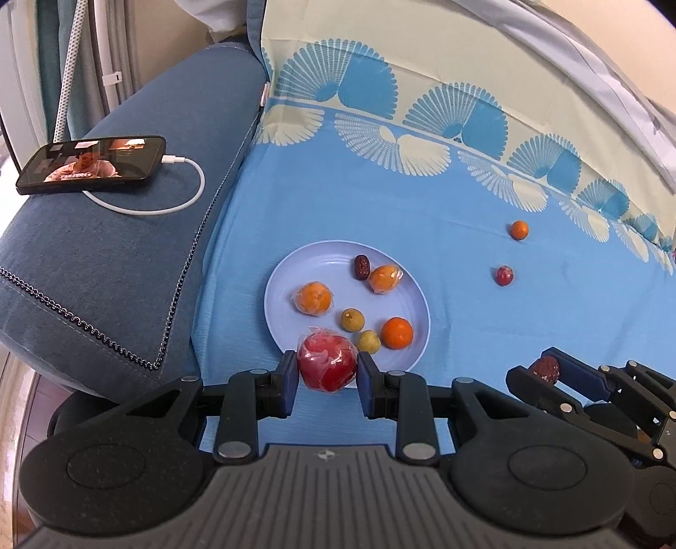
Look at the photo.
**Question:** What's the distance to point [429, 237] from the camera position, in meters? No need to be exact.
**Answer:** Close to 0.48 m.

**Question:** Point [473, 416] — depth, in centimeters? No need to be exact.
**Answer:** The depth is 7 cm.

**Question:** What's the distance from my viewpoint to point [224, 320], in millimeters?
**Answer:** That's 333 mm.

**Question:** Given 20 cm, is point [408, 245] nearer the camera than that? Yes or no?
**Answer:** No.

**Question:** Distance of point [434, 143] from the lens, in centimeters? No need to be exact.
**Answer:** 64 cm or so.

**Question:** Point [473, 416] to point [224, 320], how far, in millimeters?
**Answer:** I get 303 mm.

